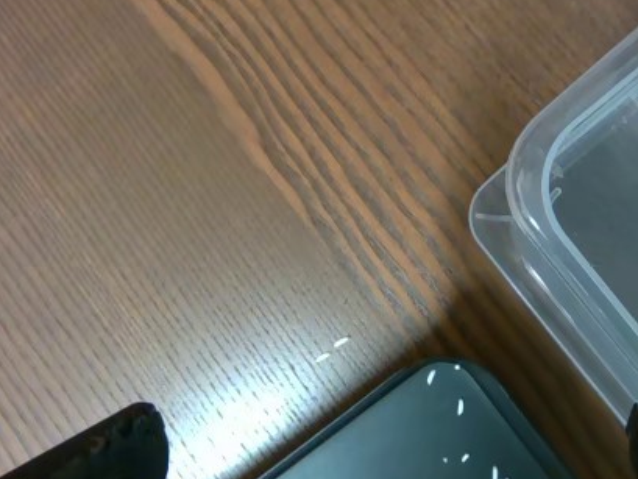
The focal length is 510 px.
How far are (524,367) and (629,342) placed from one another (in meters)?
0.04

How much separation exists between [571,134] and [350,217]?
0.10m

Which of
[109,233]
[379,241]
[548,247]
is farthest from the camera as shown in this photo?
[109,233]

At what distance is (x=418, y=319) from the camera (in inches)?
8.64

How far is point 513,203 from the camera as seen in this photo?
200 millimetres

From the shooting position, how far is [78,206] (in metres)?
0.26

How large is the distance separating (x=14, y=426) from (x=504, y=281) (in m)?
0.24

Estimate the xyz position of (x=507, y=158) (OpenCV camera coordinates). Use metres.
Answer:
(0.083, -0.036, 0.215)

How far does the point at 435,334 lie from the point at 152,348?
13.1 cm

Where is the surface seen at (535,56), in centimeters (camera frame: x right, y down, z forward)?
(9.6, -8.2, 21.5)

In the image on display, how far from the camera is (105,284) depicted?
0.25 metres

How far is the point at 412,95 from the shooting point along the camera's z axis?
0.743 ft

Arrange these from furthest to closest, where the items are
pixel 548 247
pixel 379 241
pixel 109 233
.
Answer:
1. pixel 109 233
2. pixel 379 241
3. pixel 548 247

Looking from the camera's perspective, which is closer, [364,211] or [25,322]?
[364,211]

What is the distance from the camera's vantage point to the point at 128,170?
0.26m

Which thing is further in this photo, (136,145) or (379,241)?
(136,145)

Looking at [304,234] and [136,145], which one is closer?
[304,234]

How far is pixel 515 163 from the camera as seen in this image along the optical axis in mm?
205

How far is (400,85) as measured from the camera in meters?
0.23

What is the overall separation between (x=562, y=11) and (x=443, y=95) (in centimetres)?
6.5

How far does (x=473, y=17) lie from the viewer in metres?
0.22

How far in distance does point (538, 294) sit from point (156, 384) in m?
0.18

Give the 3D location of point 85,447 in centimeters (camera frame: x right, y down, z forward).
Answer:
(-3.5, 3.1, 8.0)
